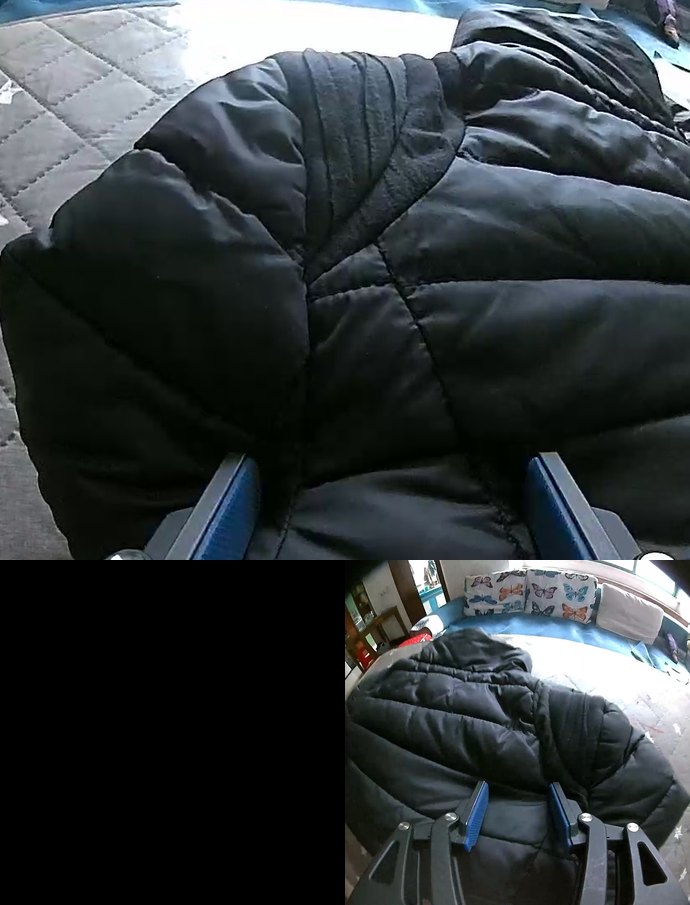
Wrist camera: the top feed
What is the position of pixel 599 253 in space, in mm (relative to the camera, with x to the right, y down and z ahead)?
(76, -9, 141)

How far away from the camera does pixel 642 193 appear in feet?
0.515

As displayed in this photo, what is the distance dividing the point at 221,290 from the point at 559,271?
0.092 metres

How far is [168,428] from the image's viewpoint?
4.47 inches

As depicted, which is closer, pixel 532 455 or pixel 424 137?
pixel 532 455

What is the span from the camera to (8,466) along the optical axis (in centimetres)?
19.9

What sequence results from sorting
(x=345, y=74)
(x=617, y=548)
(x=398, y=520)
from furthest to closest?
1. (x=345, y=74)
2. (x=398, y=520)
3. (x=617, y=548)

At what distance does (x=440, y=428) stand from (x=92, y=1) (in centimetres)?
153.4

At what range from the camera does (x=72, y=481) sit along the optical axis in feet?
0.365

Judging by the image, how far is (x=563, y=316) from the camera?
126mm

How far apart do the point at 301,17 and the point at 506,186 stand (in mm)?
385

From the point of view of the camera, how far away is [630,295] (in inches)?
5.26

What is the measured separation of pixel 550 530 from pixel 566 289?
6.8 centimetres

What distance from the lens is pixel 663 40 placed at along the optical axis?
5.566 feet

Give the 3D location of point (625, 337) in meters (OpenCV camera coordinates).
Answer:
(0.076, 0.015, 0.125)

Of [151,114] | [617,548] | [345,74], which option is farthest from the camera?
[151,114]

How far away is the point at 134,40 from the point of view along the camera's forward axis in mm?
401

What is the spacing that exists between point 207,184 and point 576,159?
130 millimetres

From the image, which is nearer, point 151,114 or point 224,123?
point 224,123

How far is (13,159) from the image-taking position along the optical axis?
308 mm

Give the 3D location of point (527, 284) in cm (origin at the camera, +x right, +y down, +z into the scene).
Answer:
(4.9, 0.1, 13.4)

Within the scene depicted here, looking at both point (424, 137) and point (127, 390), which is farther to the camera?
point (424, 137)

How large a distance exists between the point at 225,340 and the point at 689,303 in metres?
0.137
